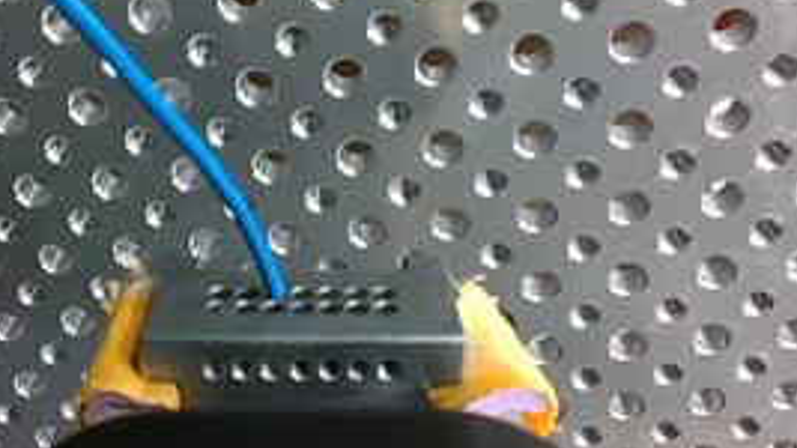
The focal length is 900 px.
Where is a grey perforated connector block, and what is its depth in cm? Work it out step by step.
Location: (347, 344)
Opposite edges: (144, 333), (461, 333)
Span in pixels = 461 - 144 = 317 px
Physical span ≈ 4.0 cm
Distance from the camera = focal length * physical span / span in pixels = 900 * 4.0 / 317 = 11.4 cm
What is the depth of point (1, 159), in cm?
21.8
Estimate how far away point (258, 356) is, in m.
0.11
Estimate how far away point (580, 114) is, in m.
0.20
